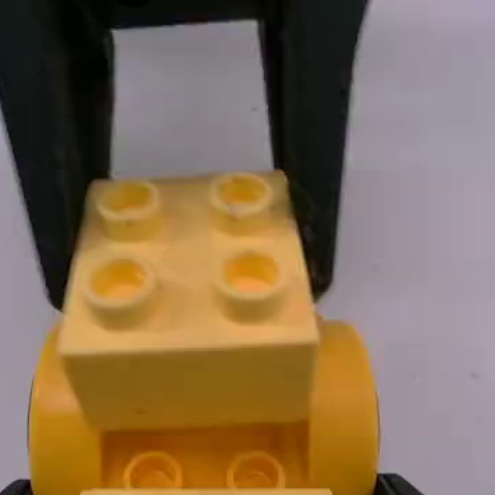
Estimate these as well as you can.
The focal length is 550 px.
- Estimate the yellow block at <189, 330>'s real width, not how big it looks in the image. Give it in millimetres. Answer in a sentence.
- I'd put it at 32 millimetres.
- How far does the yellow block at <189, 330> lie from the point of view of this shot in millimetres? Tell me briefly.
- Roughly 68 millimetres.
